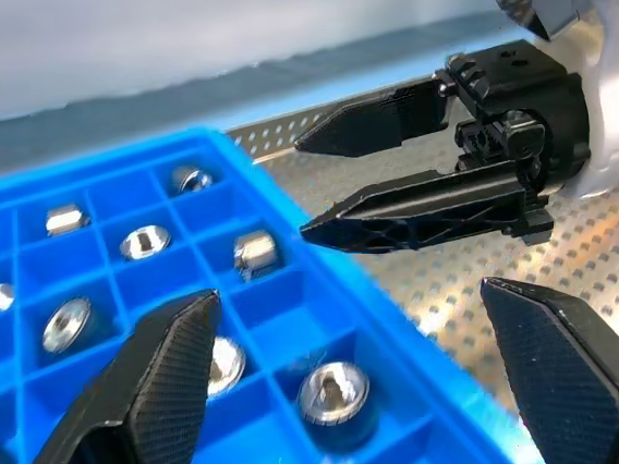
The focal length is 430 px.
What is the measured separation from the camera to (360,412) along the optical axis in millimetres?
190

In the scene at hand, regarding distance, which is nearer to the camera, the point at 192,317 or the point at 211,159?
the point at 192,317

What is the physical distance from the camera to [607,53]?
5.29 inches

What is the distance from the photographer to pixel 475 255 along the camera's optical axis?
1.170ft

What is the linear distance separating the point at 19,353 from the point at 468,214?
215 mm

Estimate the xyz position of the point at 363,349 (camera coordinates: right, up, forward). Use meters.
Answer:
(0.027, -0.058, 0.211)

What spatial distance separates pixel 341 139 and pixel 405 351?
0.097 m

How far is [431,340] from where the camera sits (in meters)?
0.179

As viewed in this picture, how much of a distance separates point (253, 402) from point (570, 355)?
164mm

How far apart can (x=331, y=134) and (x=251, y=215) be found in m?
0.124

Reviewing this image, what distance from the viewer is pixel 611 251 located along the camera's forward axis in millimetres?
363

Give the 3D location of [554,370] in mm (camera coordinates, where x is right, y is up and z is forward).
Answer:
(42, -24, 73)

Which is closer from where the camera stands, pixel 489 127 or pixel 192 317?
pixel 192 317

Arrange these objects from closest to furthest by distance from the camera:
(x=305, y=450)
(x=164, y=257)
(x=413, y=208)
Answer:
(x=413, y=208), (x=305, y=450), (x=164, y=257)

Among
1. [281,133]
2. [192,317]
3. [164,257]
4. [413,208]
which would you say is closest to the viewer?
[192,317]

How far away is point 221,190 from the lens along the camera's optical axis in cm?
31.7

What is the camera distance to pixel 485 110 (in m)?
0.149

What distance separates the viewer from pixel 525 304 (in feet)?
0.281

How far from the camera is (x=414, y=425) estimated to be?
0.172 meters

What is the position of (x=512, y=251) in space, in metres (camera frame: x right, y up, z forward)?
(0.171, -0.017, 0.360)

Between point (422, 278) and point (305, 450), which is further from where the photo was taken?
point (422, 278)

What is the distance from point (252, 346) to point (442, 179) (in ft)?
0.415

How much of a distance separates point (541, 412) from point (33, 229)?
1.097 ft
